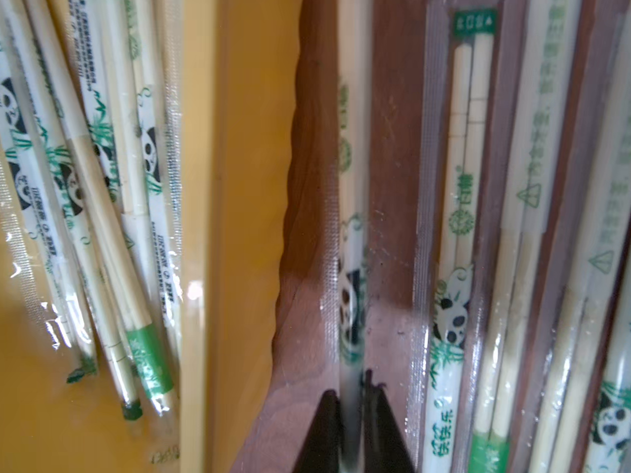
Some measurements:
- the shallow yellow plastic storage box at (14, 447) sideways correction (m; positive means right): -0.136
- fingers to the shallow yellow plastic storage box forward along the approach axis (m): 0.017
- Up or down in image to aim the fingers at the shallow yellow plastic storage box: down
